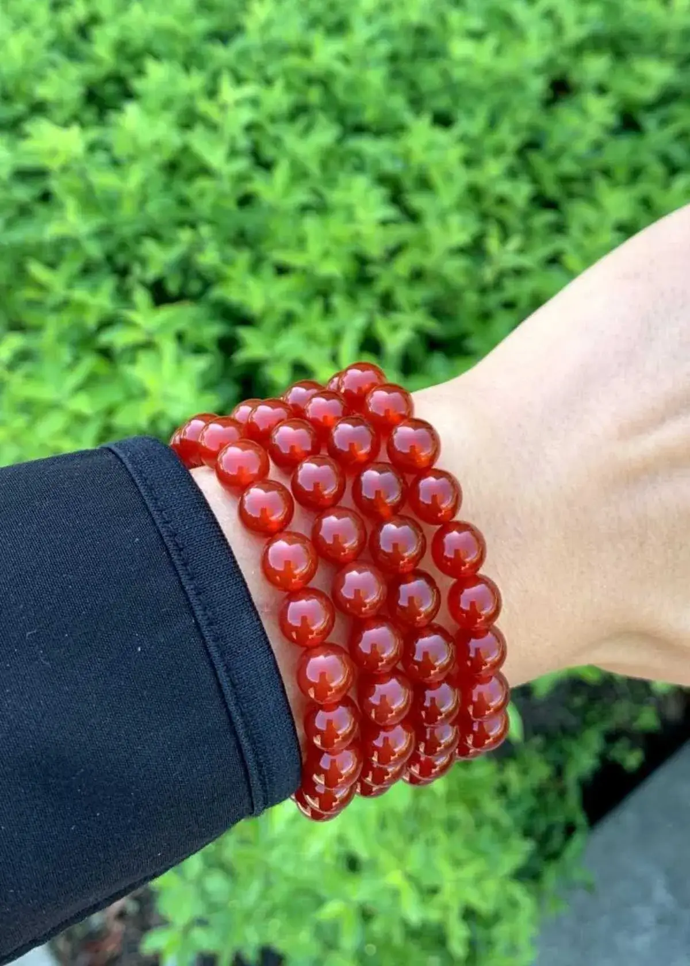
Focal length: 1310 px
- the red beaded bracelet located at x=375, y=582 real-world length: 6.3 centimetres
